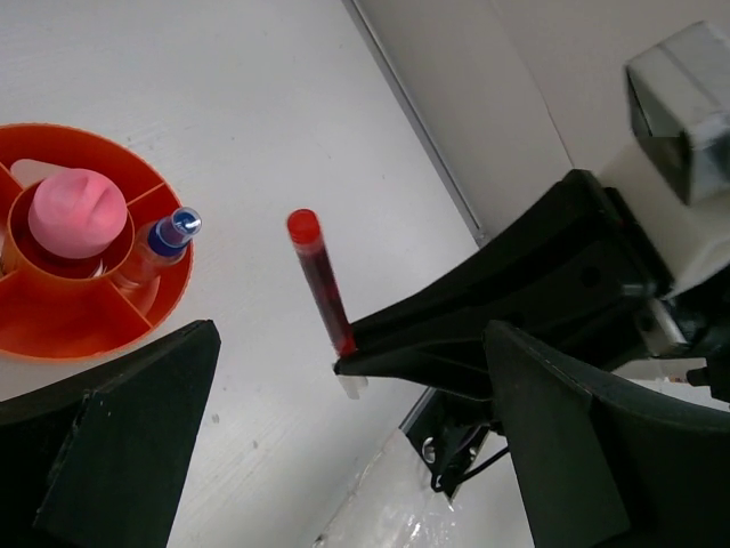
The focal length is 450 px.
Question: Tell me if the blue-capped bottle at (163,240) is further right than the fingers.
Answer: no

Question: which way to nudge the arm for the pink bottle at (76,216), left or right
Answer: Left for the pink bottle at (76,216).

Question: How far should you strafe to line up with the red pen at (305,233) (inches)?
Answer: 0.5in left, more or less.

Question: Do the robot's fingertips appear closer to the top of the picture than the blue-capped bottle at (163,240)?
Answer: No.

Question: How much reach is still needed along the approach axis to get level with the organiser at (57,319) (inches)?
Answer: 3.7in.

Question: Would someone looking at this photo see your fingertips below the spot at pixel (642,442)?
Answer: No.

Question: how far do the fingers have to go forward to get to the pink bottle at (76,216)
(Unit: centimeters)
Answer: 8.0cm or so.

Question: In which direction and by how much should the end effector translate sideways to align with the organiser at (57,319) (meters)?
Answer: Around 0.212m left.

